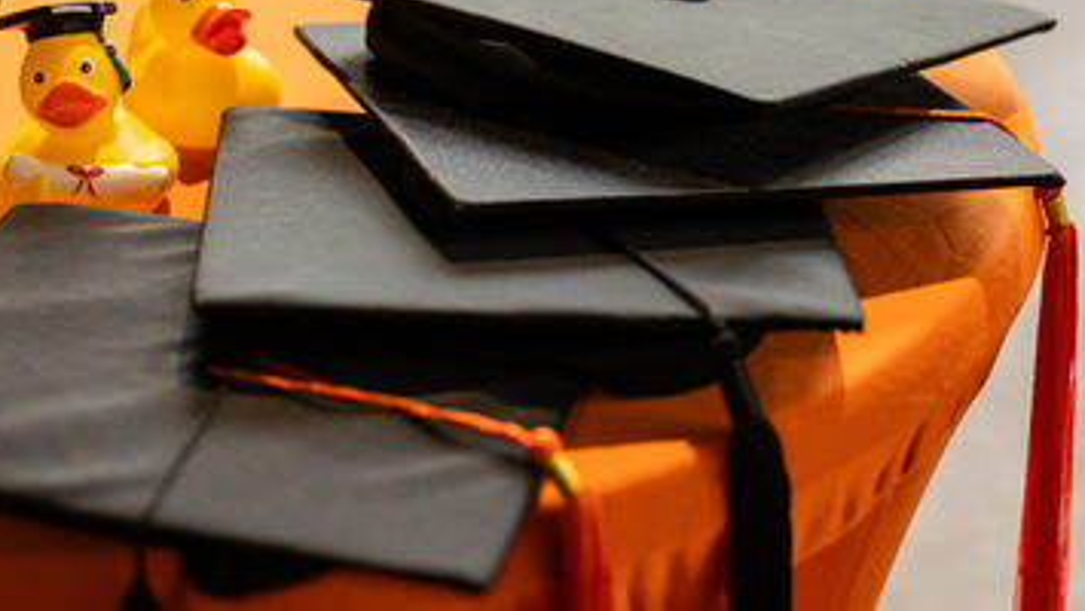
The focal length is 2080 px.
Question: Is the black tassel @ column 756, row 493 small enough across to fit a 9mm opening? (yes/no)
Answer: No.

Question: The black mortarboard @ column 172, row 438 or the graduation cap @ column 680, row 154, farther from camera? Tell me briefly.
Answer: The graduation cap lies farther out.

